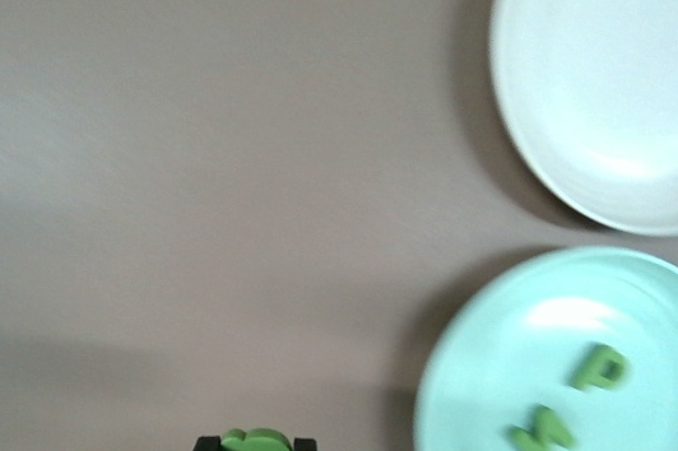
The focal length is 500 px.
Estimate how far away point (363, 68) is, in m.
0.27
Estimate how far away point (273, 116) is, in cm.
27.3
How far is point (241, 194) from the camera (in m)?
0.28
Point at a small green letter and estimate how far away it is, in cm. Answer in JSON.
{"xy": [602, 371], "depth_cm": 29.7}
